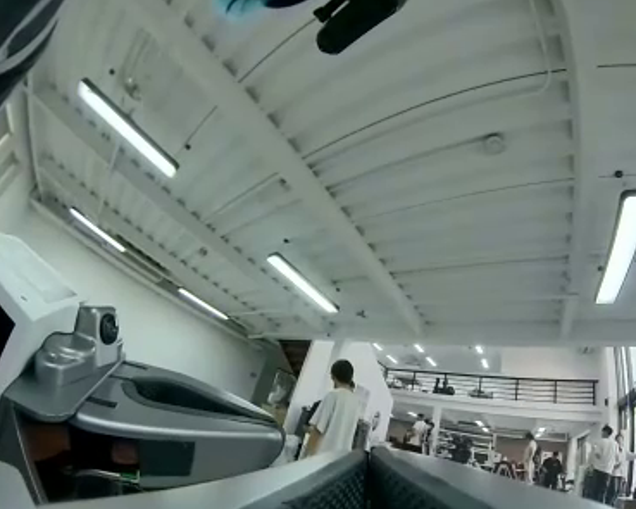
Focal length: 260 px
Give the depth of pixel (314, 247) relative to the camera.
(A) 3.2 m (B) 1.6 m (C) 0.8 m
A
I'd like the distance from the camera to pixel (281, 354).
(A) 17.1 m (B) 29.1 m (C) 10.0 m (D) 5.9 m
D
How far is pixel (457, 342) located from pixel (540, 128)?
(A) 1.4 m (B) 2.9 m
B
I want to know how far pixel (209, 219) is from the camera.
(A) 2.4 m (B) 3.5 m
B
